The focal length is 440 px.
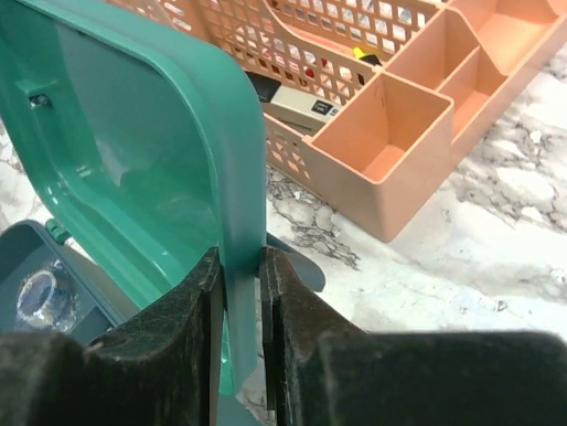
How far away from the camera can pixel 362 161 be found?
1.242ft

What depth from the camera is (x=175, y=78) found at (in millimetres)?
102

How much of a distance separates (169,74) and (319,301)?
6.4cm

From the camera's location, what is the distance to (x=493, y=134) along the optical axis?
37.7 centimetres

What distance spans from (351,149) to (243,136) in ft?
0.840

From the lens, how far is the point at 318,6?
46.3 centimetres

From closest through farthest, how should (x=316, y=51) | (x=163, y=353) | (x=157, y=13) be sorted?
(x=163, y=353), (x=157, y=13), (x=316, y=51)

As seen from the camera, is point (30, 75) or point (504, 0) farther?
point (504, 0)

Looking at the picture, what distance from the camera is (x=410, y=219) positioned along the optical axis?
357 millimetres

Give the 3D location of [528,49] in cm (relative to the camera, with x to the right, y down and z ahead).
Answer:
(21.2, -14.2, 37.8)

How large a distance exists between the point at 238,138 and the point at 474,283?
0.882 feet

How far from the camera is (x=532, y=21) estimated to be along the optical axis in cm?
38.5

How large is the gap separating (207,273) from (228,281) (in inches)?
0.72

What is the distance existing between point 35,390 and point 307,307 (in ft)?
0.215

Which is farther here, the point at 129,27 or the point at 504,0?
the point at 504,0

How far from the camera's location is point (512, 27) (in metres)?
0.391

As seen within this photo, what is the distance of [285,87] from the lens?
39.5cm

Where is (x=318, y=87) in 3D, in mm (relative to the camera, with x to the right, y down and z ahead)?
(34, -123, 426)

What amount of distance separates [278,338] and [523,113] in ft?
1.259

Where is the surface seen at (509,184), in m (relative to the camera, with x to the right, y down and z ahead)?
(0.179, -0.022, 0.350)

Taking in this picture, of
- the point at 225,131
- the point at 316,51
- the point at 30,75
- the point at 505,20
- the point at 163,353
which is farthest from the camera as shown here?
the point at 505,20

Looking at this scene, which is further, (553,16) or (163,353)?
(553,16)

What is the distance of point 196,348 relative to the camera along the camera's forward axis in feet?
0.249
